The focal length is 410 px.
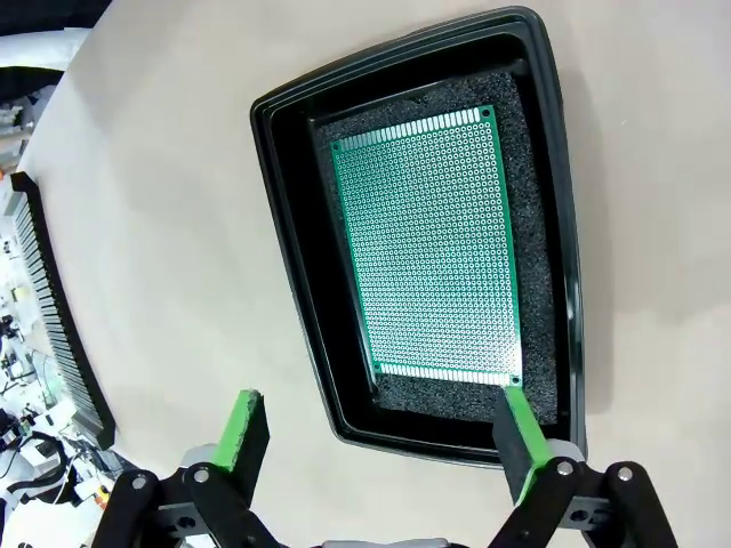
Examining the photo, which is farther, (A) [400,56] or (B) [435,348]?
(B) [435,348]

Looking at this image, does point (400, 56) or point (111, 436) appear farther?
point (111, 436)

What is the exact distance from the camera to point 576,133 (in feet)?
0.471

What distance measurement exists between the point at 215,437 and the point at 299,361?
0.188 metres

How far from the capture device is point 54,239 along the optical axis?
0.503 meters

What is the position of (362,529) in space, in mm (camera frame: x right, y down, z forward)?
(-4, 206, 302)

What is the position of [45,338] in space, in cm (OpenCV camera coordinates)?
(-143.4, 24.8, 142.1)

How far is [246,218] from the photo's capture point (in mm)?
258

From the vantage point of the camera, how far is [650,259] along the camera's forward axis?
0.142 meters

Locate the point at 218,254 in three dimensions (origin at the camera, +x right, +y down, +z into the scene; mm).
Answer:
(-107, -21, 284)

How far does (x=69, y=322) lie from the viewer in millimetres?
540

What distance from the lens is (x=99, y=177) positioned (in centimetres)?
36.0

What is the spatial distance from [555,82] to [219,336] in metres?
0.291

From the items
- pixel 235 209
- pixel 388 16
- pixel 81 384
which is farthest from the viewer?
pixel 81 384

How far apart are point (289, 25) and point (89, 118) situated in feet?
0.969

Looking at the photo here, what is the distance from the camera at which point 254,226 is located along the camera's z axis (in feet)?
0.841

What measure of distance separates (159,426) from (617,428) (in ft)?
1.663

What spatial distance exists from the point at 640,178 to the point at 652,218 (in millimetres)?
17

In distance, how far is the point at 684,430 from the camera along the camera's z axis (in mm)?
148

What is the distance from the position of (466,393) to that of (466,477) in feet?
0.243

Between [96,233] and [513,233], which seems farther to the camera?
[96,233]

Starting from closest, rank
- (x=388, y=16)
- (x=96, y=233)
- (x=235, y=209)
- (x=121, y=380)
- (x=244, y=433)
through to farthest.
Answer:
(x=244, y=433) < (x=388, y=16) < (x=235, y=209) < (x=96, y=233) < (x=121, y=380)

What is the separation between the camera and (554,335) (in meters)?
0.164
